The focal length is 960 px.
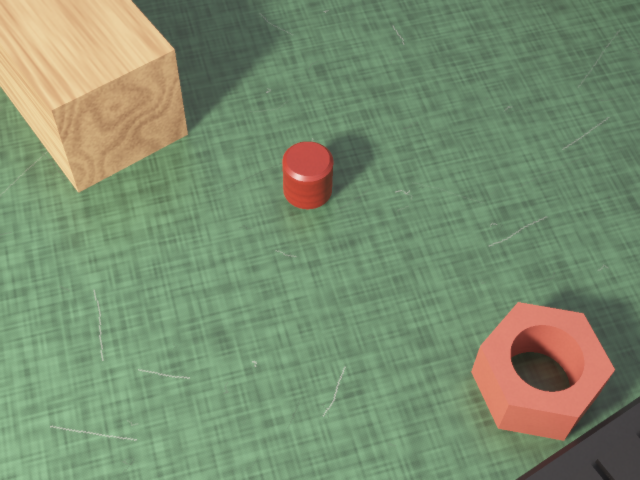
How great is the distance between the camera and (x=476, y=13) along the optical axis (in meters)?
0.434

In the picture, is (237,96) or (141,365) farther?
(237,96)

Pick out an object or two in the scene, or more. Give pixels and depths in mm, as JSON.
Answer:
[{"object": "nut", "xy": [550, 341], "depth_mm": 332}]

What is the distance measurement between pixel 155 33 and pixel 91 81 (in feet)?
0.104

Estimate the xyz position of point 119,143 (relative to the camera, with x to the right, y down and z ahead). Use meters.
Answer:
(-0.077, -0.037, 0.370)

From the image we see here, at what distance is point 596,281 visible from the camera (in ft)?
1.174

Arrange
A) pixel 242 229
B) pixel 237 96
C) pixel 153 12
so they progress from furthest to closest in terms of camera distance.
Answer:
1. pixel 153 12
2. pixel 237 96
3. pixel 242 229

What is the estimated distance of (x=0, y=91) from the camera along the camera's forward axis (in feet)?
1.325

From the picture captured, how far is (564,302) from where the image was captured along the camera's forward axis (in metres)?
0.353

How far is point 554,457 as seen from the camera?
30.6 cm

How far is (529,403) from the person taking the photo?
0.308 meters

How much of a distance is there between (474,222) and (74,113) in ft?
0.509

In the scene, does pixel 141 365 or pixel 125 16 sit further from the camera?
pixel 125 16

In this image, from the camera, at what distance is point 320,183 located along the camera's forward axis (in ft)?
1.180

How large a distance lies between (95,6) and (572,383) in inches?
8.78

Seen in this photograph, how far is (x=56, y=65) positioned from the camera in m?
0.347

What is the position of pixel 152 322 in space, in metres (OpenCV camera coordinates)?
(-0.060, 0.030, 0.345)

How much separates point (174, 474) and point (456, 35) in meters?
0.229
